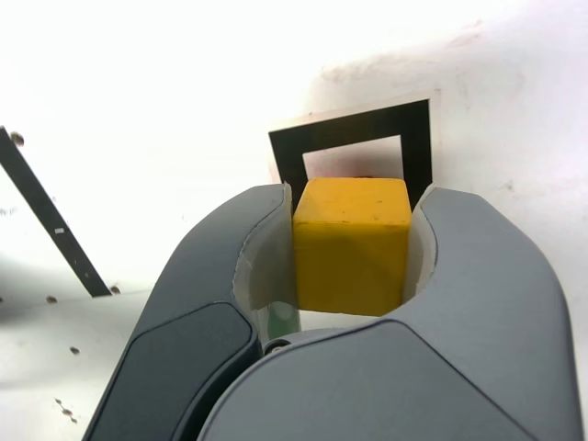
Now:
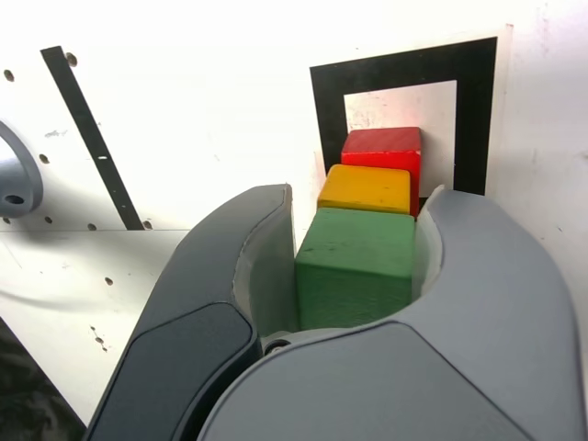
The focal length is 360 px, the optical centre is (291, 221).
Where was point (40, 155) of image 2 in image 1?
out of view
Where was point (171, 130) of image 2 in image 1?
[133, 198]
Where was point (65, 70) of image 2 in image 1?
[11, 150]
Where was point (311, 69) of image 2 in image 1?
[270, 134]
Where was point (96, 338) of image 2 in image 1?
[64, 411]
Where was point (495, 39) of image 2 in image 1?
[427, 100]
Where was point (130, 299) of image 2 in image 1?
[101, 365]
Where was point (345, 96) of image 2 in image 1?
[304, 155]
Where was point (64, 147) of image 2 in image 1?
[14, 225]
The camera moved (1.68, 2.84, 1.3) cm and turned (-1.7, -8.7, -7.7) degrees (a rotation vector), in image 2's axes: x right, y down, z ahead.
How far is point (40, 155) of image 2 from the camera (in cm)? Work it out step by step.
In image 1: out of view, so can't triangulate
Estimated depth ≈ 30.3 cm
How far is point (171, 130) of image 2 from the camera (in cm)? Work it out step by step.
In image 1: (133, 198)
Lens distortion: small
Corrected for the turn = (133, 198) rotated by (1.7, 8.7, 7.7) degrees = (199, 172)
Shift in y = 172 - 130 = 42 px
Pixels from centre = 172 - 221 = -49 px
Depth = (focal length * move down - pixels from centre * move ahead) / shift = (360 * 2.84 - (-49) * 1.3) / 42 = (1022.4 - (-63.7)) / 42 = 1086.1 / 42 = 25.9 cm
